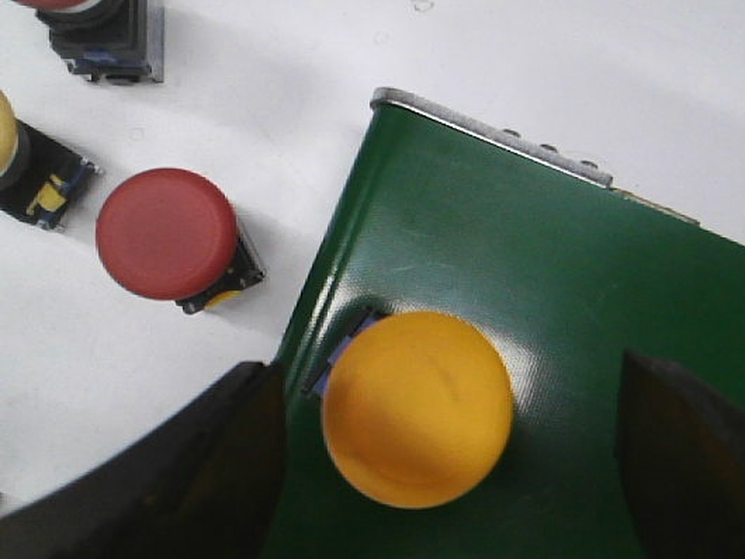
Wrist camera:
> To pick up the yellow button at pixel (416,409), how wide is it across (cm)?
Roughly 3.8 cm.
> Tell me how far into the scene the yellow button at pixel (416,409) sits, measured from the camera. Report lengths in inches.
The camera is 5.1 in from the yellow button at pixel (416,409).
